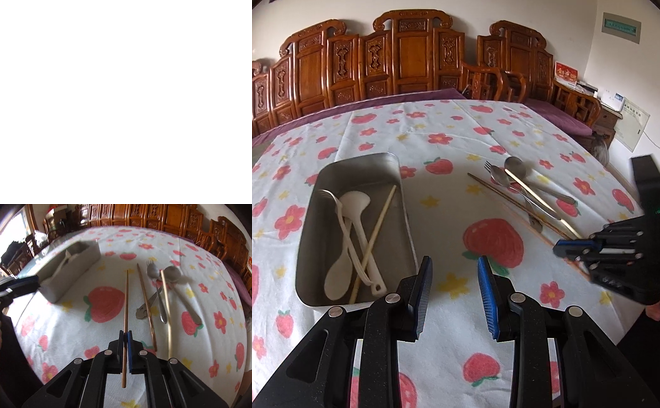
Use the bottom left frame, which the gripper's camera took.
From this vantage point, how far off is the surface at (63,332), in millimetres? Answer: The depth is 145 mm.
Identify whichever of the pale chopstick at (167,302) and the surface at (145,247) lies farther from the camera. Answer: I think the surface at (145,247).
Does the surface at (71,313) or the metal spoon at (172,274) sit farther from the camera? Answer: The metal spoon at (172,274) is farther.
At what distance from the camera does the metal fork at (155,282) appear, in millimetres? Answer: 195 mm or so.
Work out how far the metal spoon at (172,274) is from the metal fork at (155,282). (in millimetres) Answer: Just about 50 mm.
